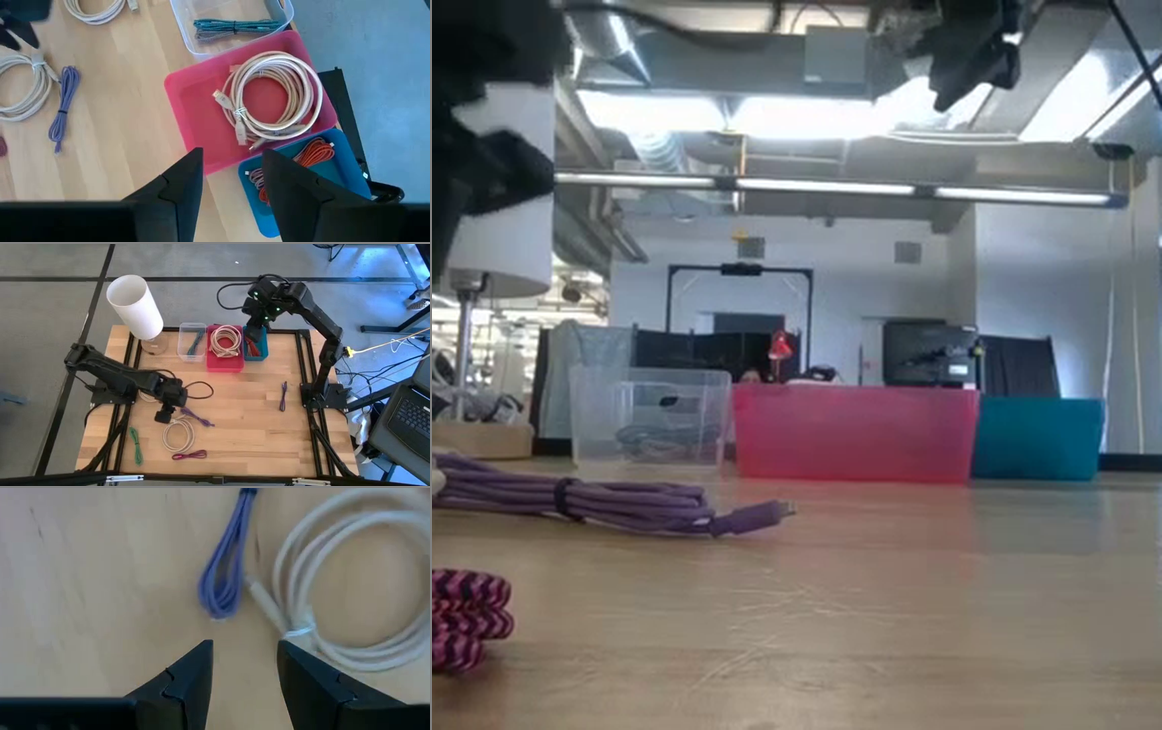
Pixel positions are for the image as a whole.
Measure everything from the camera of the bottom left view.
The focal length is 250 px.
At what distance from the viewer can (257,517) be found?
0.194m

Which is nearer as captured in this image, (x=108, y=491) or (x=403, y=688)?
(x=108, y=491)

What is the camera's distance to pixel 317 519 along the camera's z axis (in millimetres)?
189

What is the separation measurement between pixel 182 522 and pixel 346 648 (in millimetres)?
172

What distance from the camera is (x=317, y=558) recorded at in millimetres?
193

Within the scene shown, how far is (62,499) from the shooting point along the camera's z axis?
0.191 meters

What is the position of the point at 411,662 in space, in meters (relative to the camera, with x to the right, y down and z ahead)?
(0.173, 0.047, 0.208)

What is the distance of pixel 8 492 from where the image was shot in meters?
0.190

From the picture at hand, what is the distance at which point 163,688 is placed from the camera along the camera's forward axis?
64 mm

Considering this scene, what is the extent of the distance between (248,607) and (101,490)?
14.7 centimetres

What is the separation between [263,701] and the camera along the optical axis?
0.690 feet

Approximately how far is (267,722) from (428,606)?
0.561ft

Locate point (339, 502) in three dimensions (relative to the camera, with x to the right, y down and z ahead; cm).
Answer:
(9.8, -8.3, 18.8)

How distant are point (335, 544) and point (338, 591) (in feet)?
0.127

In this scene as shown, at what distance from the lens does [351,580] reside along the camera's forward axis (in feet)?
0.655

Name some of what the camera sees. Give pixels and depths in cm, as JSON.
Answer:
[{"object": "white coil", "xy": [355, 583], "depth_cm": 20.0}]
